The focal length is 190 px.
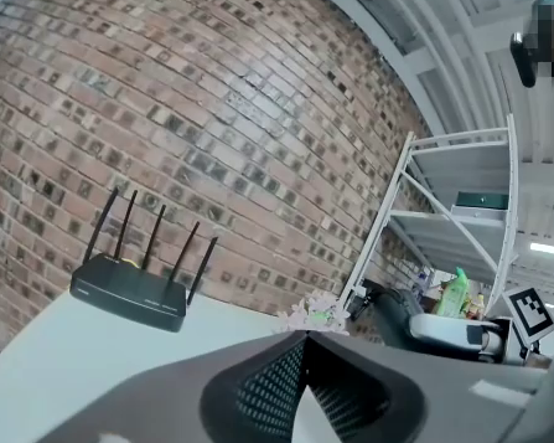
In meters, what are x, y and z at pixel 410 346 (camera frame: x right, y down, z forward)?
(0.126, 0.120, 0.128)

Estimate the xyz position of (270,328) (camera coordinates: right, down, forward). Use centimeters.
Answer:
(-2.9, 36.8, 59.2)

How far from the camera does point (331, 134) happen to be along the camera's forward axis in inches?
29.92

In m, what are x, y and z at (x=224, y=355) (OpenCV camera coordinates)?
(-0.025, 0.058, 0.070)

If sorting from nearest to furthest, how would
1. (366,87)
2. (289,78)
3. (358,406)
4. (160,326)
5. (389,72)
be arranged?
1. (358,406)
2. (160,326)
3. (289,78)
4. (366,87)
5. (389,72)

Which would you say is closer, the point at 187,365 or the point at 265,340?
the point at 187,365

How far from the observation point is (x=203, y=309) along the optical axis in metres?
0.512

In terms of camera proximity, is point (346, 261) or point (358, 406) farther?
point (346, 261)

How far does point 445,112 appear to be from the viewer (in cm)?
120.3

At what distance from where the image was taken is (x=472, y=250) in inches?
24.36

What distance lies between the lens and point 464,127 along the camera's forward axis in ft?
3.838

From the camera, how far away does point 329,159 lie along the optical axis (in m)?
0.764

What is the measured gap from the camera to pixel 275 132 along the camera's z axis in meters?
0.664

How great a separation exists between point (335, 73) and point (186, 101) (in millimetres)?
675

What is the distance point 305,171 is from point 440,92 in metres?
1.625

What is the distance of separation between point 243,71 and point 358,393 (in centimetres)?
83.8

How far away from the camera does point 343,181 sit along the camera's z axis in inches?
31.67

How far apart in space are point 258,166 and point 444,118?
1.941 m

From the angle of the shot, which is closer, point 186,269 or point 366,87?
point 186,269

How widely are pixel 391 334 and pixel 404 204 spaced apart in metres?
1.134

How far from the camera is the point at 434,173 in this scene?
0.929 metres

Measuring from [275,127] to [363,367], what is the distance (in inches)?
28.80

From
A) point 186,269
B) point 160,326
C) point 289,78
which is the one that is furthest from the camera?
point 289,78
